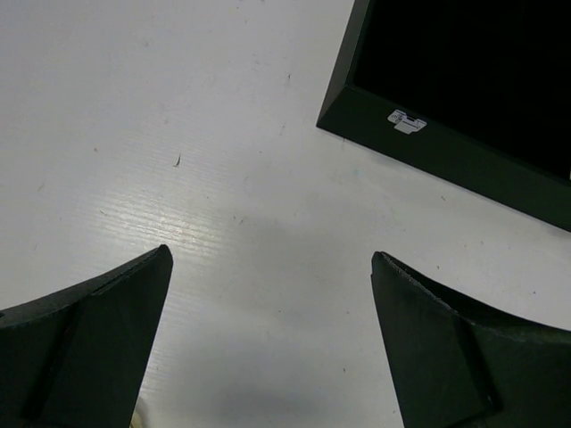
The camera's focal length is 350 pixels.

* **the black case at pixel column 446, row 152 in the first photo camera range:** 32.9 centimeters
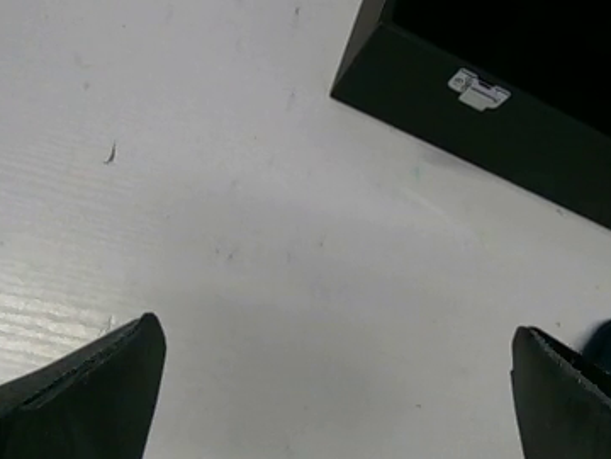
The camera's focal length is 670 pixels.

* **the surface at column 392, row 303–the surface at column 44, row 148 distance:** 19.8 centimeters
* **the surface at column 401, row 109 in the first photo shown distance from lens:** 28.8 centimeters
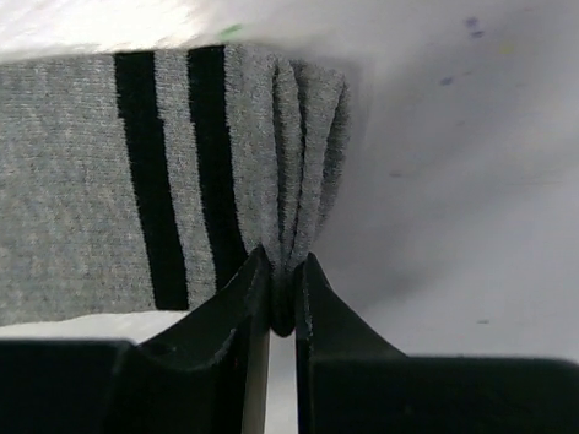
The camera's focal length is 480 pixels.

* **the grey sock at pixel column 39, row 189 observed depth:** 14.4 centimeters
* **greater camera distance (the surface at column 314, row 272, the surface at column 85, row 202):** the surface at column 85, row 202
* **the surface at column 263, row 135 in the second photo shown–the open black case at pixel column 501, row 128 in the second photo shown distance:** 13.4 centimeters
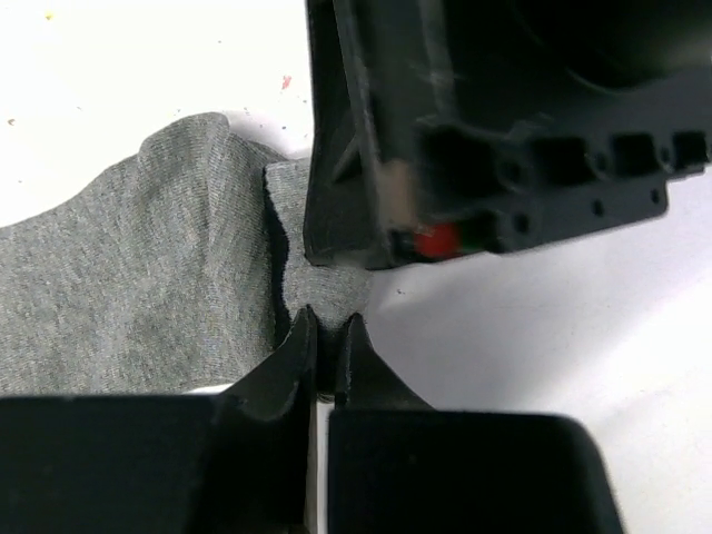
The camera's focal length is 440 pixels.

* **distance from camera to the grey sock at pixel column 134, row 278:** 16.4 centimeters
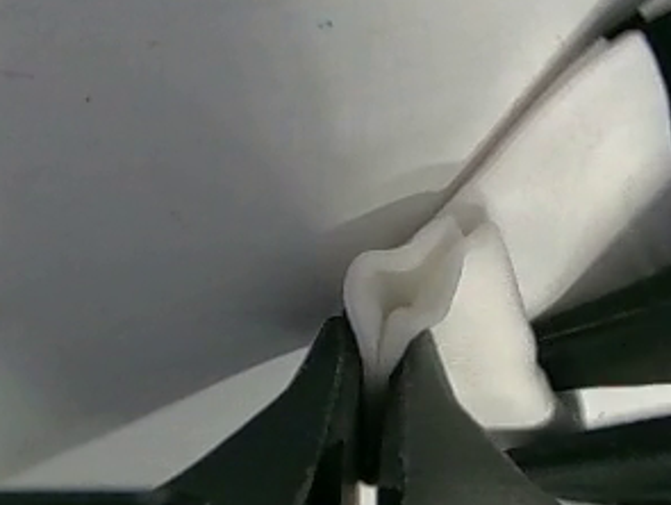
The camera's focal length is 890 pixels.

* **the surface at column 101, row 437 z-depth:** 13.9 centimeters
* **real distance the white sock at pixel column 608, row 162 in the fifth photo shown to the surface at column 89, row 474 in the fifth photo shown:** 10.5 centimeters
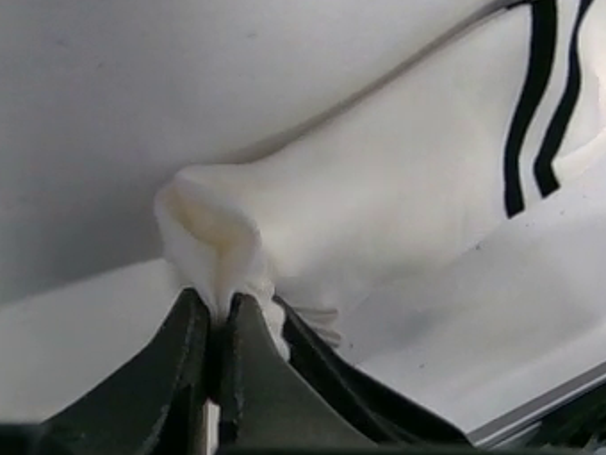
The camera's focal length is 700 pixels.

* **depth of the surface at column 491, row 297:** 28.3 centimeters
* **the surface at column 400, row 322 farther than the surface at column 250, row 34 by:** 11.6 centimeters
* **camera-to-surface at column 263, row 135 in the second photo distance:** 37.9 centimeters
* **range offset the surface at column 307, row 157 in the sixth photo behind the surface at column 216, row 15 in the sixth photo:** 3.2 centimeters
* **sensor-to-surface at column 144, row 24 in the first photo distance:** 33.8 centimeters
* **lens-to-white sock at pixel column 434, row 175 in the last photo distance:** 18.9 centimeters
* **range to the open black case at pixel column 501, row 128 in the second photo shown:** 37.2 centimeters
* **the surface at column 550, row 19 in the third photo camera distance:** 13.0 centimeters
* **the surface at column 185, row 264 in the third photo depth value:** 15.1 centimeters
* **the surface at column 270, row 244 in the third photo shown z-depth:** 13.6 centimeters
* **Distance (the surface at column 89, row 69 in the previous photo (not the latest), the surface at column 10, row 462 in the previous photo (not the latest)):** 6.3 centimeters
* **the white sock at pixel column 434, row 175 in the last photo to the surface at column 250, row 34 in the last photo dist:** 7.4 centimeters
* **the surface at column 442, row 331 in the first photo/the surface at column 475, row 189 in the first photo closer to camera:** the surface at column 442, row 331 in the first photo
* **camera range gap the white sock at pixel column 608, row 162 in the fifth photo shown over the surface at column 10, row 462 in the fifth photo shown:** 3.1 centimeters
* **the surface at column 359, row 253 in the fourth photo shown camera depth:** 10.3 centimeters
